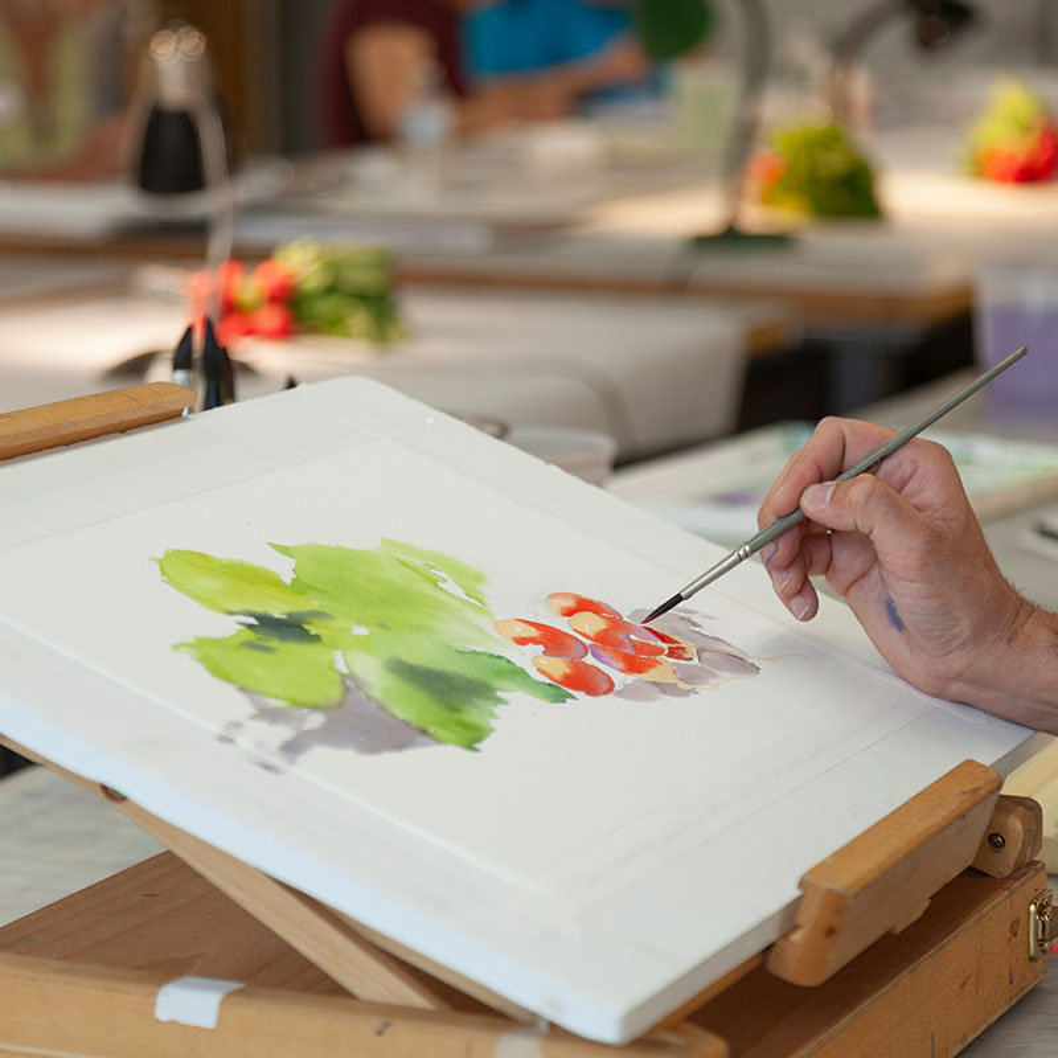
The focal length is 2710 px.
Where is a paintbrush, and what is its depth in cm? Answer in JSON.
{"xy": [845, 475], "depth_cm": 116.5}
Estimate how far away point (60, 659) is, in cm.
97.3
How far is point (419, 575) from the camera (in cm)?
110.2
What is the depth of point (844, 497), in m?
1.133
